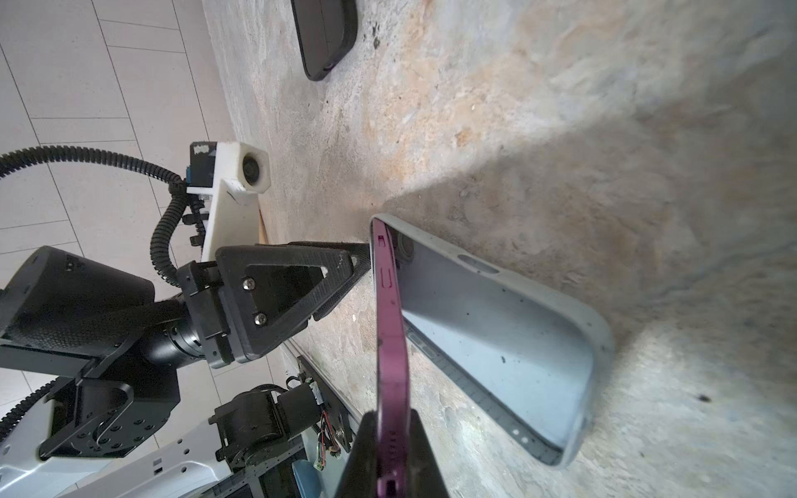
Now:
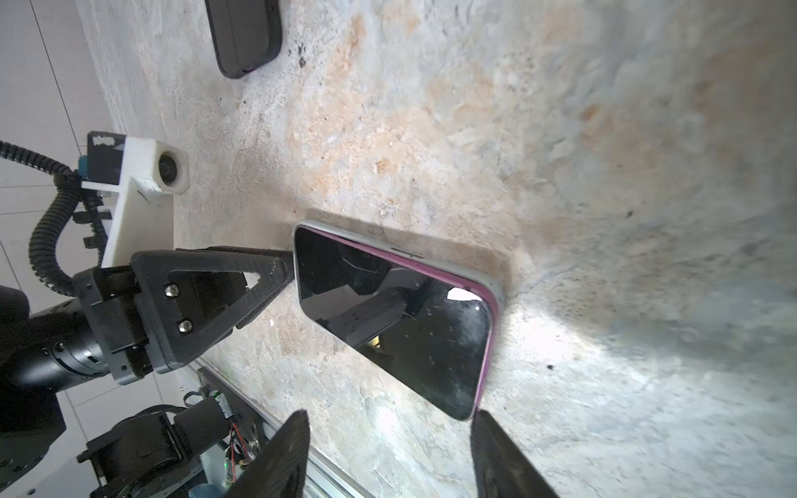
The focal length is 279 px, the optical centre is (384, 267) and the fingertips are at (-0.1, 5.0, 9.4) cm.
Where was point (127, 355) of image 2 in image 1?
[217, 342]
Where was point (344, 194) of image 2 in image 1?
[420, 178]
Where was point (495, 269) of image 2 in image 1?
[627, 254]
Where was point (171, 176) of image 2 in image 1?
[254, 177]
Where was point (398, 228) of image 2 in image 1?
[482, 210]
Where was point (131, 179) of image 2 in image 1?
[221, 182]
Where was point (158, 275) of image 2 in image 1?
[237, 269]
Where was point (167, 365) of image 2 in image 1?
[245, 355]
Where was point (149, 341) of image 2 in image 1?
[231, 332]
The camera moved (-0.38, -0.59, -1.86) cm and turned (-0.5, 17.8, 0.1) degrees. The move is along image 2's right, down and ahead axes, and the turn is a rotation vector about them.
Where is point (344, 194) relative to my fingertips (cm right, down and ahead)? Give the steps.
Match in image 1: (420, 178)
Lens distortion: small
With the camera's turn undone = (420, 178) rotated by (0.5, -17.8, -0.1) degrees = (332, 175)
Disparity in y = 175 - 194 = -19 px
Pixels from centre = 175 - 267 = -92 px
Depth = (focal length · move down - pixels from centre · move ahead) / disparity = (279 · (-0.59) - (-92) · (-1.86)) / (-19) = (-164.61 - 171.12) / (-19) = -335.73 / (-19) = 17.7 cm
Right of the camera ≈ -2.5 cm
Down from the camera ≈ -4.3 cm
Offset = (right, down, depth) - fingertips = (-2.5, -4.3, 17.7) - (-0.1, 5.0, 9.4) = (-2.4, -9.3, 8.3) cm
Between the fingers? no
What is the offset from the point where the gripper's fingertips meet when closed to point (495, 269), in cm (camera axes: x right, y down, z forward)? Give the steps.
Match in image 1: (627, 254)
Lens distortion: small
With the camera's turn undone = (627, 254) rotated by (0.5, -17.8, -0.1) degrees = (504, 254)
Disparity in y = 254 - 269 = -15 px
Pixels from centre = 254 - 267 = -13 px
Depth = (focal length · move down - pixels from centre · move ahead) / disparity = (279 · (-0.59) - (-13) · (-1.86)) / (-15) = (-164.61 - 24.18) / (-15) = -188.79 / (-15) = 12.6 cm
Right of the camera = (x - centre x) · depth / focal length = (495 - 384) · 12.6 / 279 = 5.0 cm
Down from the camera = (y - centre y) · depth / focal length = (269 - 267) · 12.6 / 279 = 0.1 cm
Offset = (right, down, depth) - fingertips = (5.0, 0.1, 12.6) - (-0.1, 5.0, 9.4) = (5.1, -4.9, 3.2) cm
Between the fingers? no
